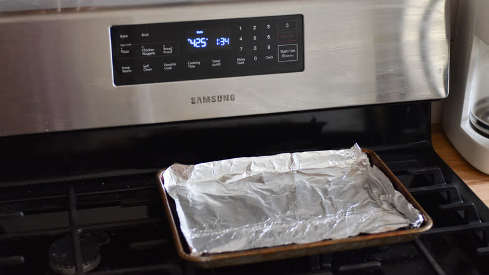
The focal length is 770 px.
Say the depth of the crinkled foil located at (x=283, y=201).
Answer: 1.169 meters
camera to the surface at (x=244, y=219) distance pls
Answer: 1.128 meters
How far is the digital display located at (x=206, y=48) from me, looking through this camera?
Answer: 1.171 meters
